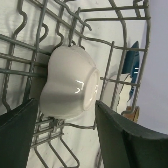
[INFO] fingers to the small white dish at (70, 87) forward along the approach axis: 15mm
